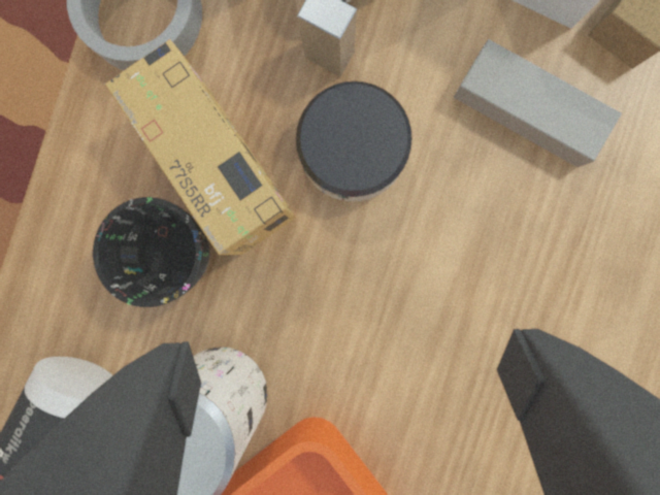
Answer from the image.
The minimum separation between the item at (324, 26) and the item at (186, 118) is 7.8 centimeters.
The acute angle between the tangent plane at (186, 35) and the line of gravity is 1 degree.
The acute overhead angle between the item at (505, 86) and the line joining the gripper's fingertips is 32 degrees.
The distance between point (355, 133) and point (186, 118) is 11.6 centimeters.
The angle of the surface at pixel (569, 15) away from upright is 0 degrees.
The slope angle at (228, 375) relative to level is 90 degrees.
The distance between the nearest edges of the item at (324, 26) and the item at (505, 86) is 8.7 centimeters.
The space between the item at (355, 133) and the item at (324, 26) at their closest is 1.6 centimeters.
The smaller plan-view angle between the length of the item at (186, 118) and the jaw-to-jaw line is 58 degrees.
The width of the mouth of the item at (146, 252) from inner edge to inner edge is 6.7 centimeters.
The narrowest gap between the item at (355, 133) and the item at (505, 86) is 4.7 centimeters.
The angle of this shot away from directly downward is 2 degrees.
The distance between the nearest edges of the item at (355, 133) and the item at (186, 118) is 2.6 centimeters.
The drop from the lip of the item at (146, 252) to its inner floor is 5.0 centimeters.
